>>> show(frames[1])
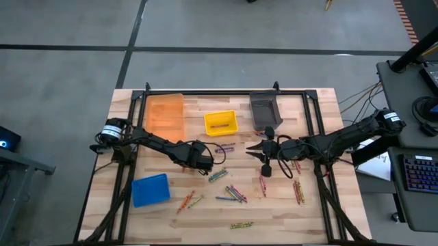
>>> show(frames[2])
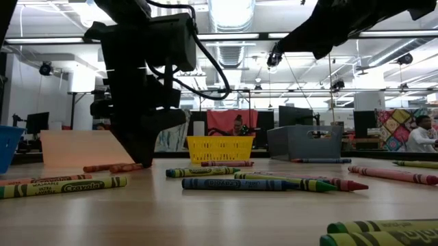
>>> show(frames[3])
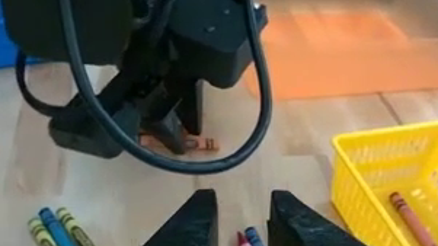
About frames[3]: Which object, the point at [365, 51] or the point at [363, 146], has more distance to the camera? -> The point at [365, 51]
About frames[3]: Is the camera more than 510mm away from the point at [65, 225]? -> Nope
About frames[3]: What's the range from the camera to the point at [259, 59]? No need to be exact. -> 257mm
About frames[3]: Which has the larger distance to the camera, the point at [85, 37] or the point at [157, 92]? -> The point at [157, 92]
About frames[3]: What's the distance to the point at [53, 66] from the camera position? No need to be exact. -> 465mm
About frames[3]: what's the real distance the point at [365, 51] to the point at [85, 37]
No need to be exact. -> 306mm
